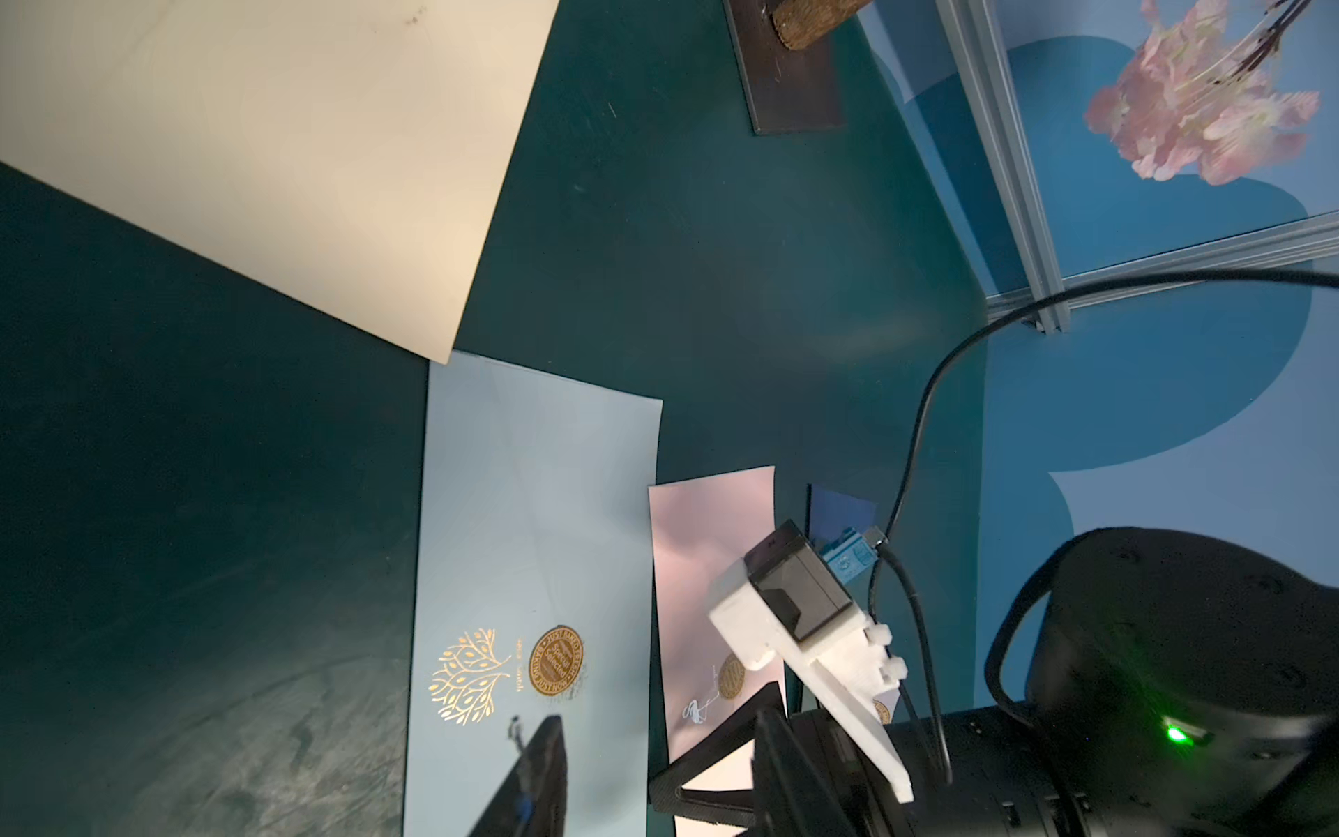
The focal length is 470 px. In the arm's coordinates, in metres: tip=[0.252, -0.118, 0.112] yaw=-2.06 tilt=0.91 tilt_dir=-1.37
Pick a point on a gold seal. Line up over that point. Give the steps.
Gold seal: pixel (555, 658)
Going straight down, the gripper lands at: (462, 620)
Offset right in the picture ≈ 0.038 m
Offset up in the picture ≈ -0.022 m
Picture right, in the arm's axes = (cos(yaw), sin(yaw)) = (cos(-2.06), sin(-2.06)) = (-0.470, -0.883)
Picture up, in the arm's axes = (-sin(yaw), cos(yaw)) = (0.883, -0.470)
Move = offset right * picture right + offset up * picture up = 0.038 * (-0.470, -0.883) + (-0.022) * (0.883, -0.470) = (-0.037, -0.023) m
Goal = tip + move = (0.252, -0.118) + (-0.037, -0.023) = (0.215, -0.141) m
Distance to move = sqrt((-0.037)^2 + (-0.023)^2) = 0.044 m
Lined up before the move (within 0.02 m)? 0.044 >= 0.02, so no
